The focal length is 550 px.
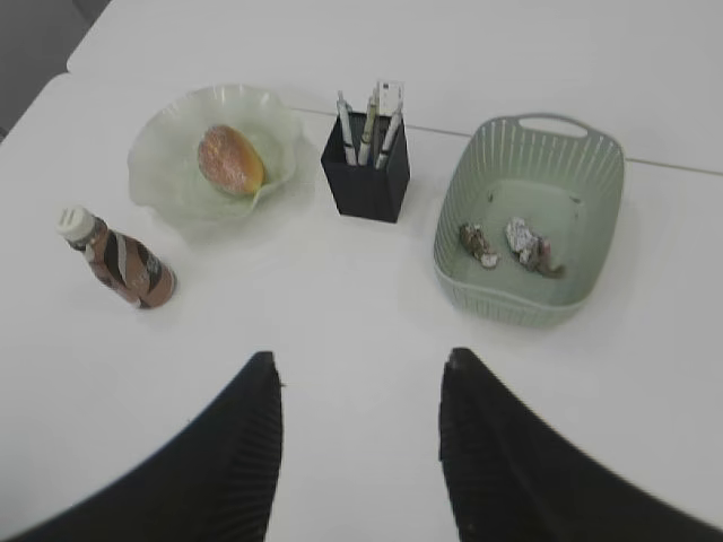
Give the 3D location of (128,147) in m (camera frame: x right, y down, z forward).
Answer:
(-0.327, -0.142, 0.776)

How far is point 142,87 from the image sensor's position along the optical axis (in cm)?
83.2

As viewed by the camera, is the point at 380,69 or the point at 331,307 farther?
the point at 380,69

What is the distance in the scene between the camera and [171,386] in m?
0.594

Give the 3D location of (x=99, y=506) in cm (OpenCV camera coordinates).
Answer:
(-3.2, 3.1, 6.7)

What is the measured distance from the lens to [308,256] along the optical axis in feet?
2.106

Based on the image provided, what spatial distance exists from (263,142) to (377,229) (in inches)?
8.19

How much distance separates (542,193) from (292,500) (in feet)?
1.363

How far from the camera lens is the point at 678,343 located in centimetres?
52.7

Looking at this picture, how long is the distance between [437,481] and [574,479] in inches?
18.59

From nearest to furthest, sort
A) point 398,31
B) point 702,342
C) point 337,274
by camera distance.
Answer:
point 702,342 < point 337,274 < point 398,31

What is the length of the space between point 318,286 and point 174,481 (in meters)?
0.550

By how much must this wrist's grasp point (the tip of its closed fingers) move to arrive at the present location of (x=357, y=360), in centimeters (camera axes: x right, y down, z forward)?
(-0.5, 9.0, 45.2)

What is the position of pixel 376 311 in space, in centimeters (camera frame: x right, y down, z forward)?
(1.4, 6.6, 59.6)

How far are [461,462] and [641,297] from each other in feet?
1.707

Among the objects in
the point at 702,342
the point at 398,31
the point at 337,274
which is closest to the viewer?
the point at 702,342

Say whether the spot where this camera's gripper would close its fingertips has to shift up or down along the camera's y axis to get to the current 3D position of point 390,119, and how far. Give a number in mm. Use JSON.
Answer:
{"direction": "up", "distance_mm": 163}

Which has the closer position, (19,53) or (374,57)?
(374,57)

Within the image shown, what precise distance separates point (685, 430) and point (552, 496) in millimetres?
513

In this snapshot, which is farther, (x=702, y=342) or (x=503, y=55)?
(x=503, y=55)

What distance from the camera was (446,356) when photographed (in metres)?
0.559

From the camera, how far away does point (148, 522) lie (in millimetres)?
63

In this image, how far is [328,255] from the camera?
63.8 cm

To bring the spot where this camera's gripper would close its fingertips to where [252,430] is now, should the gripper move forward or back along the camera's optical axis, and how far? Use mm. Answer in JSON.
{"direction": "back", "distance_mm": 29}

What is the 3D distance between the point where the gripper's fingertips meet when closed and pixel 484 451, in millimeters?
40

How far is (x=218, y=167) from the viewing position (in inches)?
25.85

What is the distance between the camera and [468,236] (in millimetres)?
598
